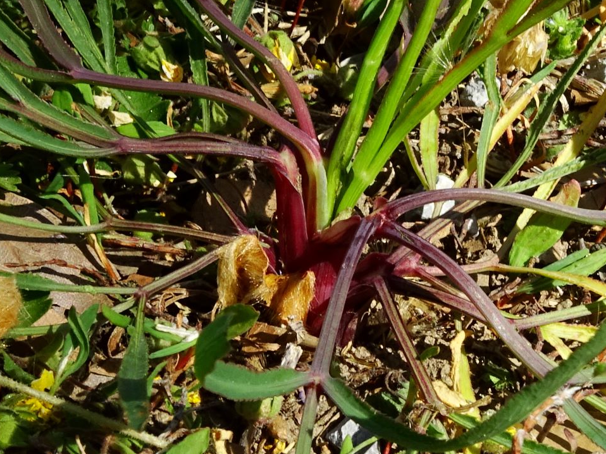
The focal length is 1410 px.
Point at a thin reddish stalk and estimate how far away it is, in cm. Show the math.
Pixel: (341, 298)
Opposite edges: (314, 379), (371, 216)
Size in the image = sqrt((371 - 314)^2 + (379 - 216)^2) = 173 px
True size: about 2.3 cm
Distance from the camera = focal length * true size / size in the image = 1410 * 2.3 / 173 = 18.7 cm
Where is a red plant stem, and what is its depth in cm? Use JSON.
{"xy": [501, 198], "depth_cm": 20.5}
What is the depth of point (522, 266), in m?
0.211
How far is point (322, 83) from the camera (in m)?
0.233
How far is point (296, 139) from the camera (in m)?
0.197
